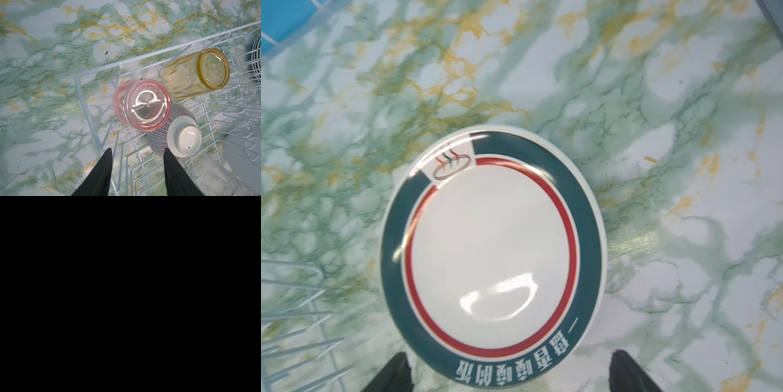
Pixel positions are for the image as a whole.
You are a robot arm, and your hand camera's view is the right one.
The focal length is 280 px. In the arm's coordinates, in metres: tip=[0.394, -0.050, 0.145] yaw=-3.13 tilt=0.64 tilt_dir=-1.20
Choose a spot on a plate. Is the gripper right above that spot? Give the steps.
Plate: pixel (493, 245)
Where the gripper would land: (547, 299)
Gap right in the image ~ -0.046 m
Gap up in the image ~ 0.037 m
Image right, in the arm's axes = (cos(yaw), sin(yaw)) = (cos(-3.13), sin(-3.13)) = (-1.000, -0.012)
Image up, in the arm's axes = (-sin(yaw), cos(yaw)) = (0.012, -1.000)
Move = gap right * image right + gap up * image up = -0.046 * (-1.000, -0.012) + 0.037 * (0.012, -1.000) = (0.046, -0.036) m
Goal = tip + move = (0.394, -0.050) + (0.046, -0.036) = (0.440, -0.086) m
Length of the move = sqrt(0.046**2 + (-0.036)**2) = 0.058 m
Lined up (within 0.02 m)? 0.058 >= 0.02, so no
